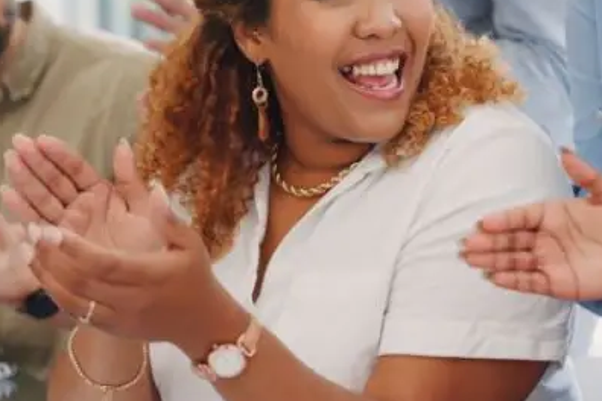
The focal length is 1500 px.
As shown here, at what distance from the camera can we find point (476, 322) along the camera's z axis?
1.75 m

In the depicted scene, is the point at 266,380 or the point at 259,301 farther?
the point at 259,301

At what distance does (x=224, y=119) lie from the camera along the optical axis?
6.89 ft

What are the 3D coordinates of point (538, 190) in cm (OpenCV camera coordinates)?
(30, -1, 188)

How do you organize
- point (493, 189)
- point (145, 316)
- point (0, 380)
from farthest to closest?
1. point (0, 380)
2. point (493, 189)
3. point (145, 316)

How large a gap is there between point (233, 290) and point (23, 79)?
42.7 inches

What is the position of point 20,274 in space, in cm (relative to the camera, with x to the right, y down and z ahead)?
(-40, 11, 220)

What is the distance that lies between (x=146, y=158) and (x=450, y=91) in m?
0.45

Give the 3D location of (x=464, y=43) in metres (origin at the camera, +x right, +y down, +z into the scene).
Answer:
(0.22, -0.21, 2.03)

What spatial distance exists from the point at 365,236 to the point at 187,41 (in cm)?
44

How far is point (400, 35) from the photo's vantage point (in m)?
1.93

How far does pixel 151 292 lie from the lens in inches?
58.3

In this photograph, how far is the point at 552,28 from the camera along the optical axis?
2.43m

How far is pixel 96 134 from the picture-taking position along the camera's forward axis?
2.77 metres

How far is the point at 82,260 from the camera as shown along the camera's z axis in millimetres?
1439

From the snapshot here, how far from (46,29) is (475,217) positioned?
1.35 m

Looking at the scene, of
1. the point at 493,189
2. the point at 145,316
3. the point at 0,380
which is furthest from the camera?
the point at 0,380

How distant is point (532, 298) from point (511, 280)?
0.20m

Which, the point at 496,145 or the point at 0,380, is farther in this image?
the point at 0,380

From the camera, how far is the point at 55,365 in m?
1.99

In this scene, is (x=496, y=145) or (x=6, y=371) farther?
(x=6, y=371)

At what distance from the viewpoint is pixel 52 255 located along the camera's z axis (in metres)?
1.46

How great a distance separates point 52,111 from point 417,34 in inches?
42.7
